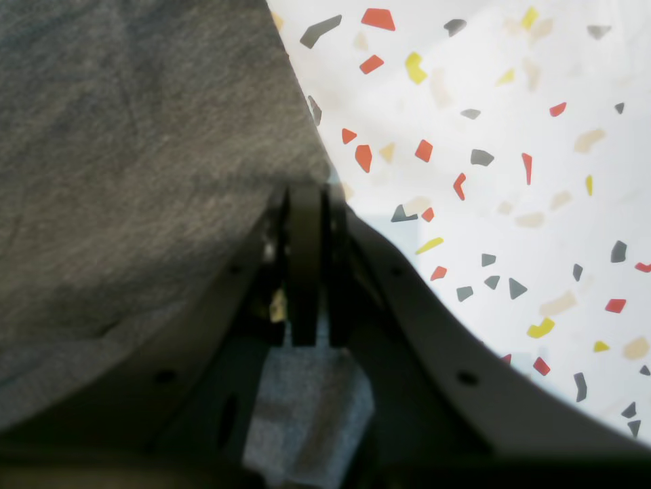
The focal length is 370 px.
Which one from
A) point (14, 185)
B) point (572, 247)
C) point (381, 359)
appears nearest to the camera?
point (381, 359)

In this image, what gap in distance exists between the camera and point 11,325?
0.15 meters

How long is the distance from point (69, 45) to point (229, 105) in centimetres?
6.3

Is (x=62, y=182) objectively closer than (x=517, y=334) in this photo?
Yes

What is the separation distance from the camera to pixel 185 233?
0.14m

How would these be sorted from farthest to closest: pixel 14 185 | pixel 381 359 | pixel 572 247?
pixel 572 247 → pixel 14 185 → pixel 381 359

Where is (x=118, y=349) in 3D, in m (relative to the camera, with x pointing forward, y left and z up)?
(0.151, 0.086, -0.043)

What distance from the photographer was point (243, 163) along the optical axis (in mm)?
144

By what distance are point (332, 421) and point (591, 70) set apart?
0.618 feet

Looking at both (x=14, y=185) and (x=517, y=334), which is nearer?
(x=14, y=185)

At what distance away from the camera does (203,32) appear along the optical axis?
5.50 inches

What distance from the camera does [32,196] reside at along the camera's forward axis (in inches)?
5.65

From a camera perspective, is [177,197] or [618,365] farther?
[618,365]

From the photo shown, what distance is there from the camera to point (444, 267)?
17.6 cm

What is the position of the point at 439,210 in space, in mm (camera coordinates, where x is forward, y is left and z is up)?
(173, -52, 16)

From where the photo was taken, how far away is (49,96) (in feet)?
0.45

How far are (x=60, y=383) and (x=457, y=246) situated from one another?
18.3 cm

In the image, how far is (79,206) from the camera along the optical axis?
14.5 cm

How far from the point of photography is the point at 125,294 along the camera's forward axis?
14.8 cm

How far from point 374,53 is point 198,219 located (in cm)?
10.3

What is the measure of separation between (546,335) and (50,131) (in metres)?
0.23

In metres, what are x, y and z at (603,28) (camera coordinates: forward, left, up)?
(0.164, -0.121, 0.094)

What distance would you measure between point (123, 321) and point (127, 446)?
0.12 meters
